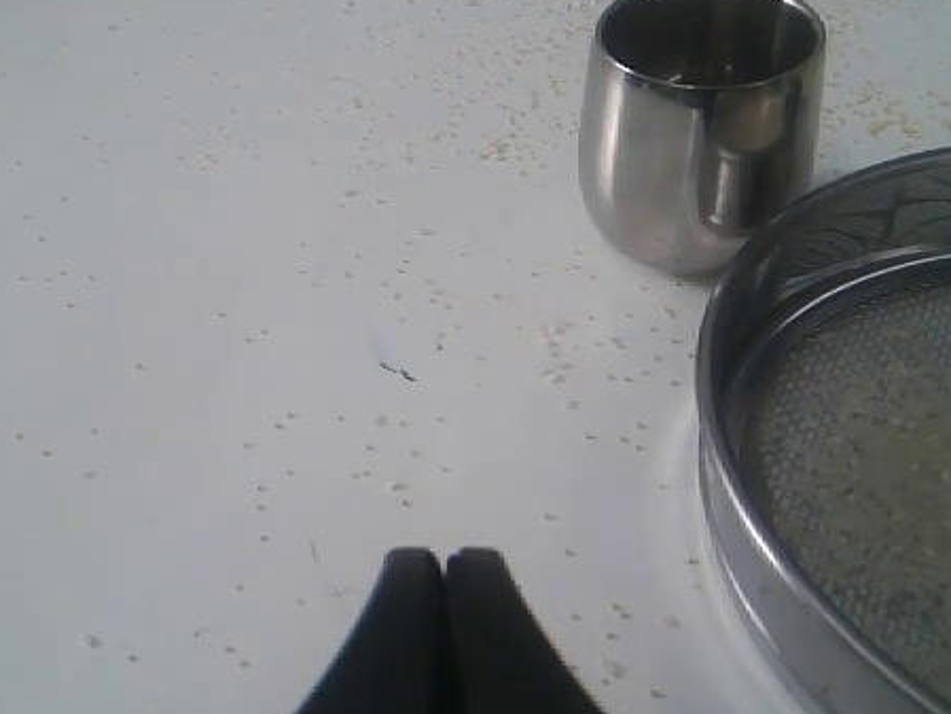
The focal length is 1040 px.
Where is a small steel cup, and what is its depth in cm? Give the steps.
Pixel: (700, 117)
Edges: (583, 115), (813, 138)
Size in the image = √((813 - 583)² + (138 - 115)²) = 231 px
Real size ≈ 6.7 cm
Distance from the camera = focal length × real size / size in the image = 1040 × 6.7 / 231 = 30.2 cm
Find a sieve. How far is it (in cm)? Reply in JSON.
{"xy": [903, 342], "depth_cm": 31.1}
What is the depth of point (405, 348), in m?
0.33
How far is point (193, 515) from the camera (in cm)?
28.4
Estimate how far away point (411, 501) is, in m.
0.28
